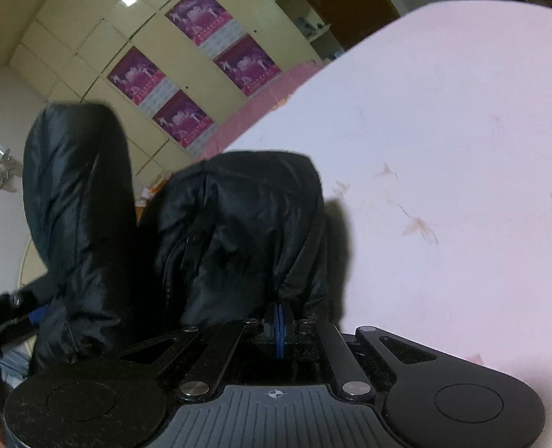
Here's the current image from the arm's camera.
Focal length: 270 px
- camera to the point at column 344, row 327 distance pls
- 19.7 centimetres
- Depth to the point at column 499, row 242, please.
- 15.0 centimetres
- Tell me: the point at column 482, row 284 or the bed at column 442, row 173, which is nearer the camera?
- The point at column 482, row 284
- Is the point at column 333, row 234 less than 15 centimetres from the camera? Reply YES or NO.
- NO
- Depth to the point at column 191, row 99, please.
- 215.4 centimetres
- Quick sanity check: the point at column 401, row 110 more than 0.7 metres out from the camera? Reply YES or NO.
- NO
